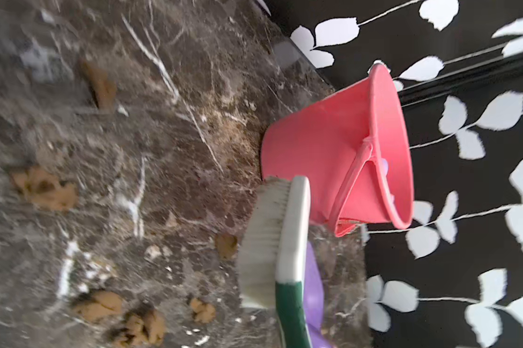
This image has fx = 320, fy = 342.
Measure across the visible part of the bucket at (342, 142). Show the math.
Actual size ≈ 18.4 cm
Opposite edges: (326, 98), (346, 233)
Apparent size = √((346 − 326)² + (233 − 98)²) = 136 px
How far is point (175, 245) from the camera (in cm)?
31.2
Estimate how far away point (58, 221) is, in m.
0.227
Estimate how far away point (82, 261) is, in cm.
23.7
